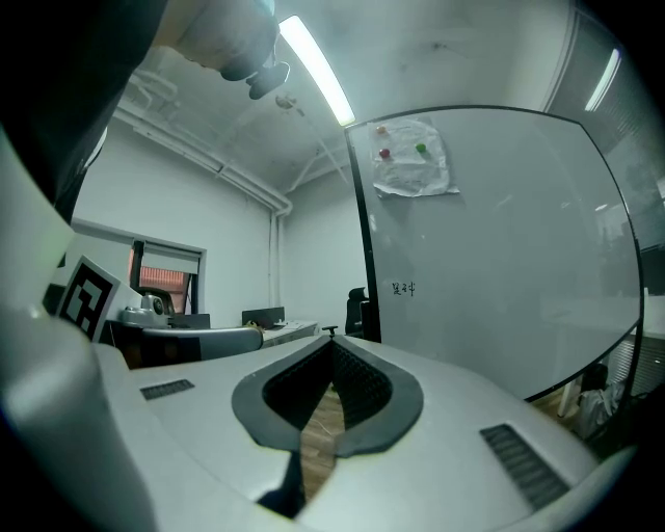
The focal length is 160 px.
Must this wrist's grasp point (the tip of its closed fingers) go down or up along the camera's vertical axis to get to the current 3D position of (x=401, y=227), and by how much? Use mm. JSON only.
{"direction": "up", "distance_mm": 134}

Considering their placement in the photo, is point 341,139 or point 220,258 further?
point 341,139

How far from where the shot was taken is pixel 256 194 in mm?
2442

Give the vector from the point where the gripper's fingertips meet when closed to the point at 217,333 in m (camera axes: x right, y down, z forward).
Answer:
(-0.085, 0.004, -0.003)

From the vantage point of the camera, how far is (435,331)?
28.0cm

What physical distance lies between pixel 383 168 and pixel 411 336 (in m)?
0.418

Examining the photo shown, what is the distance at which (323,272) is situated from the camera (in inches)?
100.66

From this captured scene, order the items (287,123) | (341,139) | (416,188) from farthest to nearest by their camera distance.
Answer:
1. (341,139)
2. (287,123)
3. (416,188)

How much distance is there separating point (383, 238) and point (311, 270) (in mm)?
2357

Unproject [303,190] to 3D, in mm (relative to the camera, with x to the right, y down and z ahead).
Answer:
(-574, -1460, 3009)

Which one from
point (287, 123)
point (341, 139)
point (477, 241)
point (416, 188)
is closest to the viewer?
point (477, 241)

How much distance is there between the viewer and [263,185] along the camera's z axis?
2.357 m

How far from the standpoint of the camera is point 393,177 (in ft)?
1.183

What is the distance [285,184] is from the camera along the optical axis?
2879 millimetres

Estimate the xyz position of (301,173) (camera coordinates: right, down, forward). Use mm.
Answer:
(-547, -1616, 2591)

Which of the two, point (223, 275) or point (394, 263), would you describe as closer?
point (394, 263)

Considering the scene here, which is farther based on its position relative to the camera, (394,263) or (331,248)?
(331,248)

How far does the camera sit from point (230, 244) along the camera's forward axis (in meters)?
2.076

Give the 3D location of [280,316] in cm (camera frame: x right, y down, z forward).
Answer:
(-87.5, 91.3, 248.8)

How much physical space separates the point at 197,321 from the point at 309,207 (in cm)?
251.2

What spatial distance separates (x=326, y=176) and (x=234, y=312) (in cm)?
286.7

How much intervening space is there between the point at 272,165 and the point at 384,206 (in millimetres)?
3128

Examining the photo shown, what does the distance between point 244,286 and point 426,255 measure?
244.7 centimetres

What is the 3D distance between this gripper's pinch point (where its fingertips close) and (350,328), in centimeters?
217.0

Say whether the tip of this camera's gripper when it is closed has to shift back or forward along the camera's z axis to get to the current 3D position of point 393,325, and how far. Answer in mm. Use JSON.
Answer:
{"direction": "forward", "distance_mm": 209}

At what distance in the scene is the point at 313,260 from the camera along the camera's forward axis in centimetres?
266.5

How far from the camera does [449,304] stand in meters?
0.278
